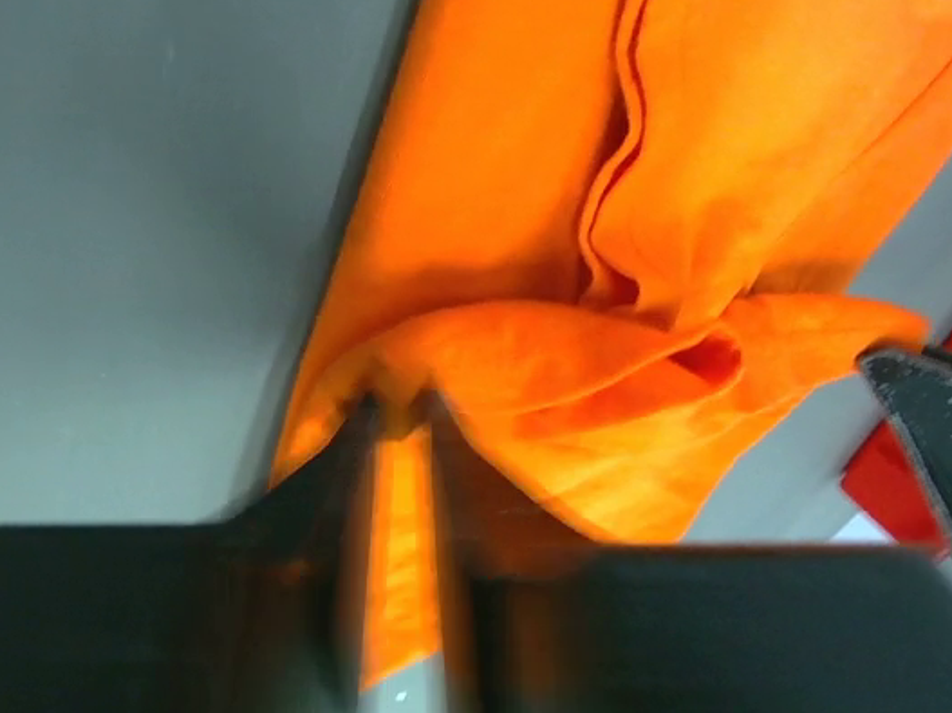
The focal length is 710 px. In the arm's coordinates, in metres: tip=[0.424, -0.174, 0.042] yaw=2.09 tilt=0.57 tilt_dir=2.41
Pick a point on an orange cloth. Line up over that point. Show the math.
Orange cloth: at (678, 98)
Going straight down, the gripper lands at: (400, 407)
Error right in the picture ≈ 0.074 m
Error up in the picture ≈ 0.049 m
Picture right, in the arm's axes = (cos(yaw), sin(yaw)) = (cos(2.09), sin(2.09)) = (-0.496, 0.868)
Picture up, in the arm's axes = (-sin(yaw), cos(yaw)) = (-0.868, -0.496)
Move = error right × picture right + error up × picture up = 0.074 × (-0.496, 0.868) + 0.049 × (-0.868, -0.496) = (-0.079, 0.040) m
Target = tip + move = (0.424, -0.174) + (-0.079, 0.040) = (0.345, -0.134) m
Length of the move = √((-0.079)² + 0.040²) = 0.089 m
Lined up before moving (within 0.02 m)? 0.089 ≥ 0.02, so no
